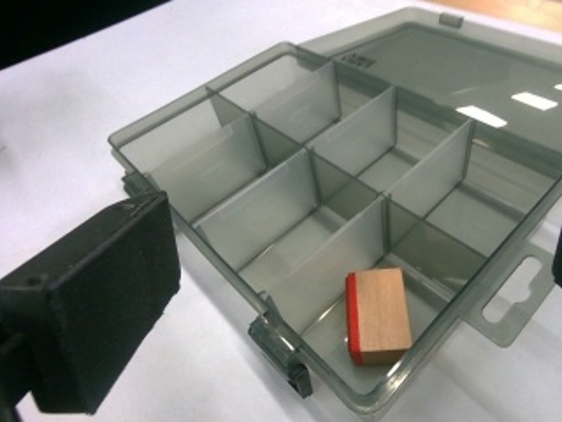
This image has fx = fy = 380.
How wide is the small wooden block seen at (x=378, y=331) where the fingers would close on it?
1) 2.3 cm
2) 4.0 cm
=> 1
